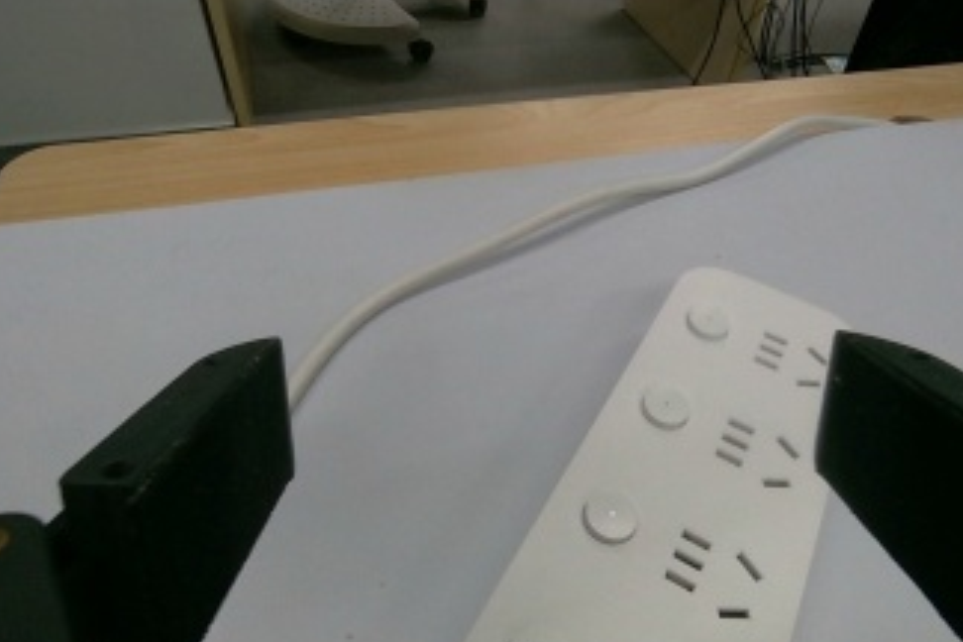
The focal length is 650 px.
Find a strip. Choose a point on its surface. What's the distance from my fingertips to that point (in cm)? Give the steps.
Where the fingertips would meet: at (543, 373), depth ≈ 11.4 cm
Strip: at (670, 494), depth ≈ 17.8 cm
Forward = object depth - fingertip depth = 17.8 - 11.4 = 6.4 cm
Right of the fingertips ≈ 4.1 cm
Down from the fingertips ≈ 3.8 cm
Distance = sqrt(forward^2 + right^2 + down^2) = sqrt(6.4^2 + 4.1^2 + 3.8^2) = 8.5 cm
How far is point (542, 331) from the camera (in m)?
0.26
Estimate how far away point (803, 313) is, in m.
0.23
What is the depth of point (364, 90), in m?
1.55
